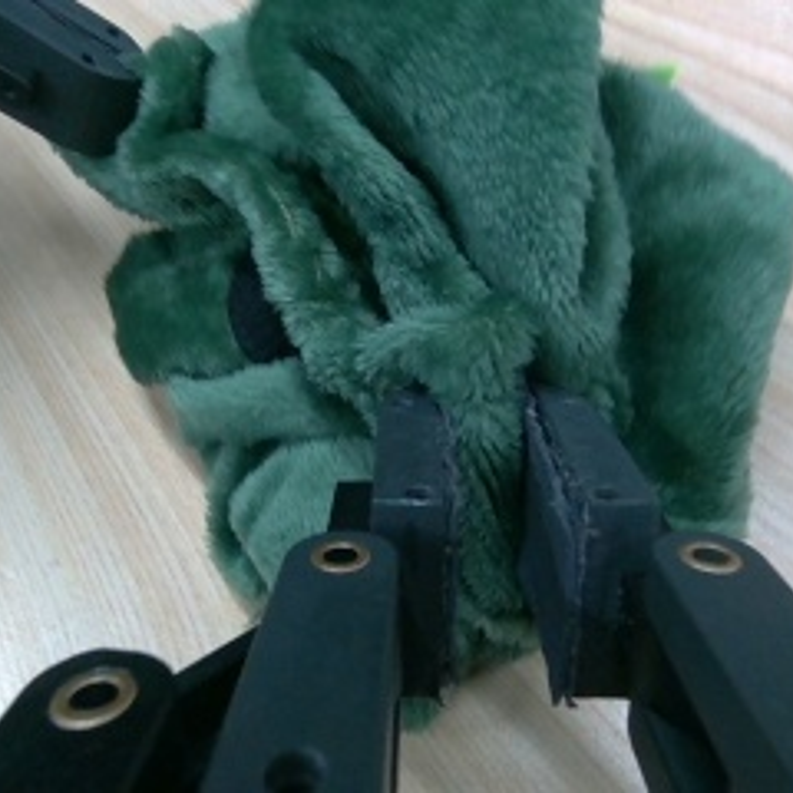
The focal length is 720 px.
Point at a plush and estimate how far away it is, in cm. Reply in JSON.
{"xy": [460, 219], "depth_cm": 10.3}
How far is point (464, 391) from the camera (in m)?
0.09
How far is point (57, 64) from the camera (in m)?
0.15
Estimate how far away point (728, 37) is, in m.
0.20
